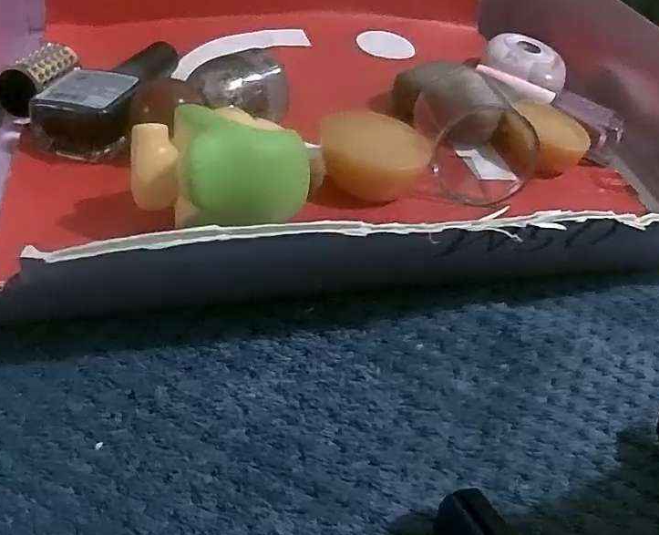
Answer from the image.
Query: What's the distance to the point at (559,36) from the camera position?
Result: 31.1 cm
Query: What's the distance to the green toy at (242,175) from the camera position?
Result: 13.5 cm
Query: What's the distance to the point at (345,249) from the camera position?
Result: 12.5 cm
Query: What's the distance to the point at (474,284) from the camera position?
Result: 16.9 cm
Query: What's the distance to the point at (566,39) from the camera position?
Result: 30.7 cm
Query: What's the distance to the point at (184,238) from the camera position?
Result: 10.4 cm
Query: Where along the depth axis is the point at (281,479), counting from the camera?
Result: 11.4 cm
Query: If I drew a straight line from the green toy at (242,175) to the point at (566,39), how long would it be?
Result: 27.0 cm
